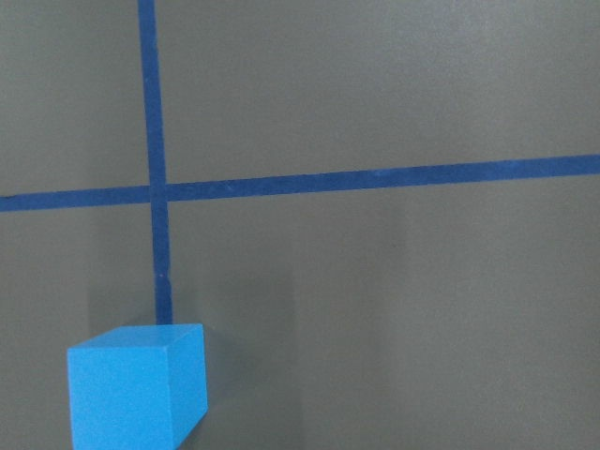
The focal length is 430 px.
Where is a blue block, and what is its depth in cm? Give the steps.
Pixel: (136, 377)
Opposite edges: (69, 392), (206, 384)
Span in the image = √((206 − 69)² + (392 − 384)²) = 137 px
Real span ≈ 6.8 cm
Distance = focal length × real span ÷ span in the image = 430 × 6.8 ÷ 137 = 21.3 cm
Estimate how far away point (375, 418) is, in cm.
23.5
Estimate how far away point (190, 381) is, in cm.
22.4
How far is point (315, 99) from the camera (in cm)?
23.8
